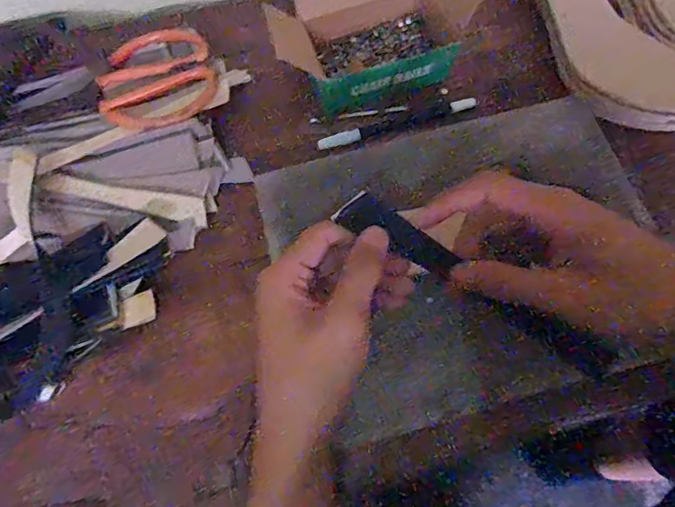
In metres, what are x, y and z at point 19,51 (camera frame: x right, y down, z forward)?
(-0.292, -0.185, 0.419)

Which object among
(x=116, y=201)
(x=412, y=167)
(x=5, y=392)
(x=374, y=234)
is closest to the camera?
(x=374, y=234)

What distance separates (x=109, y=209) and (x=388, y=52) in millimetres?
275

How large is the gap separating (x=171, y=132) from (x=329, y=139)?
0.13 metres

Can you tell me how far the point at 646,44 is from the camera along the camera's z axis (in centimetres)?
40.7

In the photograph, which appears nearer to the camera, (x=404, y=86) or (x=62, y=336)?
(x=62, y=336)

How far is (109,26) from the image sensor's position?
0.44 metres

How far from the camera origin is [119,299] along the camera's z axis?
1.140ft

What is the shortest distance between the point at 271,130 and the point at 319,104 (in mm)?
47

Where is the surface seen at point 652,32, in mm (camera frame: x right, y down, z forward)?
(273, -193, 402)

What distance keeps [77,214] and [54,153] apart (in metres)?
0.06

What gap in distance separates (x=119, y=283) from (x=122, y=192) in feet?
0.24

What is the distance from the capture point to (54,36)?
1.390 feet

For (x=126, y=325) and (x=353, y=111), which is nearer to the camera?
(x=126, y=325)

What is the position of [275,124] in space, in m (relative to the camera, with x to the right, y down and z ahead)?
(-0.055, -0.113, 0.404)

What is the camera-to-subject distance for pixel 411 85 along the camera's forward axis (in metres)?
0.42

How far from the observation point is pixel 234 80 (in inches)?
15.73

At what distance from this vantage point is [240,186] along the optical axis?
387 mm

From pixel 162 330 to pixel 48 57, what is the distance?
0.911ft

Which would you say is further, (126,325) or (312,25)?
(312,25)

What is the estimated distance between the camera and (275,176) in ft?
1.28

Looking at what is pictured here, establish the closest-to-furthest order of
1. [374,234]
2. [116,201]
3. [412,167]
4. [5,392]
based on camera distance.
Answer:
[374,234], [5,392], [116,201], [412,167]

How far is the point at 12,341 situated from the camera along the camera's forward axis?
0.32m
